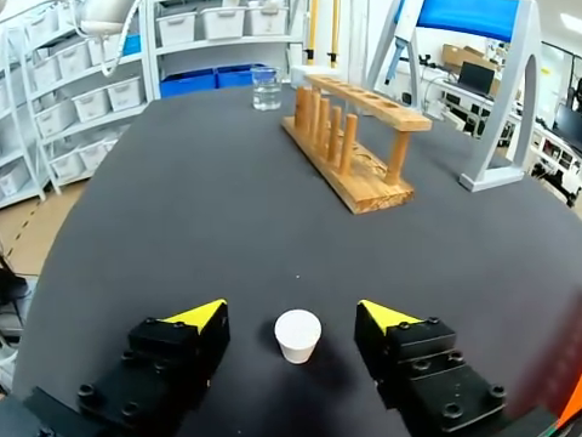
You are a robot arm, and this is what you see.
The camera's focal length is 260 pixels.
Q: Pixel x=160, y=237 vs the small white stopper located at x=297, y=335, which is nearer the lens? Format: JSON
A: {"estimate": "small white stopper located at x=297, y=335"}
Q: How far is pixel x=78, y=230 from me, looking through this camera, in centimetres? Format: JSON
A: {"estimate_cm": 19.3}
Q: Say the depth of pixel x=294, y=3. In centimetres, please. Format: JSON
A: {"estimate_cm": 164.4}
